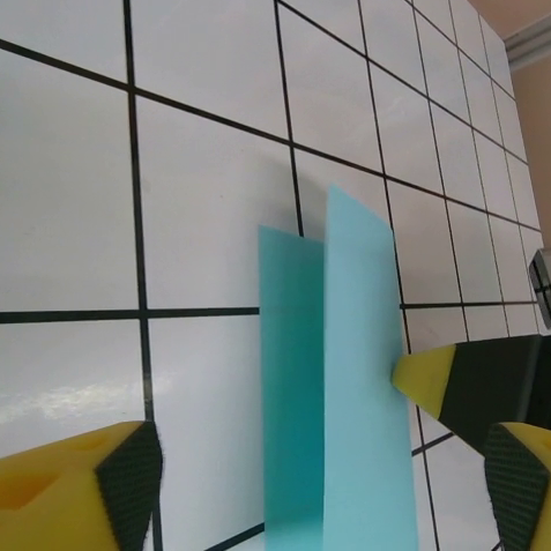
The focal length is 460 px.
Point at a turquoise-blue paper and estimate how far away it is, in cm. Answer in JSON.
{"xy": [335, 421], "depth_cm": 20.7}
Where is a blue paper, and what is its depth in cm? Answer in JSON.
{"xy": [369, 475], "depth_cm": 22.2}
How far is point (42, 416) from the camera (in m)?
0.153
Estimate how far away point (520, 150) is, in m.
0.639
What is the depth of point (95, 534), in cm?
6.9
